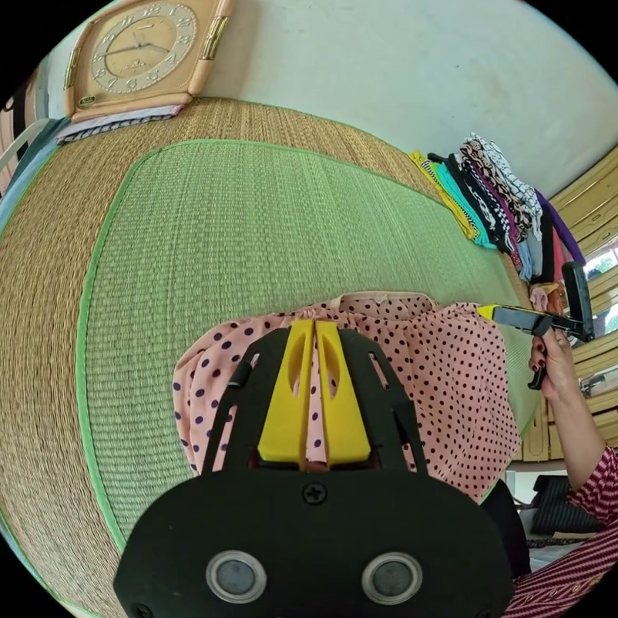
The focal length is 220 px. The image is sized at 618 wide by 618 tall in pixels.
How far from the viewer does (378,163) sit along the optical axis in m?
0.53

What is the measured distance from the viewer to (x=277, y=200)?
0.32m

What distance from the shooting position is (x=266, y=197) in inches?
12.25

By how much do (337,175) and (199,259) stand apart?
34.1 centimetres

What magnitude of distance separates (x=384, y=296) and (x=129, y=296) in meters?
0.33

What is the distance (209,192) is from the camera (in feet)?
0.91

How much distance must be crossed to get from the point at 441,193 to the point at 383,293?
2.130 feet

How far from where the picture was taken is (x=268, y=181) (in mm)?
329

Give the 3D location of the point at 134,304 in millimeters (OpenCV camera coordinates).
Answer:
(-184, -9, 185)

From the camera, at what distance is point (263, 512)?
37 millimetres

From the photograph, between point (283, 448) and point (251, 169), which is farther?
point (251, 169)

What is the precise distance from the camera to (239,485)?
1.71 inches

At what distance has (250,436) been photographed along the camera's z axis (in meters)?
0.06

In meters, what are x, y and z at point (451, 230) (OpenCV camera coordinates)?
(0.441, -0.256, 0.564)

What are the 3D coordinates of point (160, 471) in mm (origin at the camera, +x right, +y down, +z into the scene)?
(-140, 145, 134)

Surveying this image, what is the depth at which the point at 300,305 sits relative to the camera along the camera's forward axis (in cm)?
26.2

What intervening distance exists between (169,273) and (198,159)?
235 mm

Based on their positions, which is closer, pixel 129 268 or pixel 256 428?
pixel 256 428

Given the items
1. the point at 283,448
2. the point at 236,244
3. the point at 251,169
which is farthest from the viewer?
the point at 251,169

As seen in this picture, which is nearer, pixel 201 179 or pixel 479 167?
pixel 201 179

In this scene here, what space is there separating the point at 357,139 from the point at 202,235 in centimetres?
60.2

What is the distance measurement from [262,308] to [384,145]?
0.77 metres

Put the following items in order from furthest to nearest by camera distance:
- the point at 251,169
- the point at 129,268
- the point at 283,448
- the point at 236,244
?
the point at 251,169, the point at 236,244, the point at 129,268, the point at 283,448
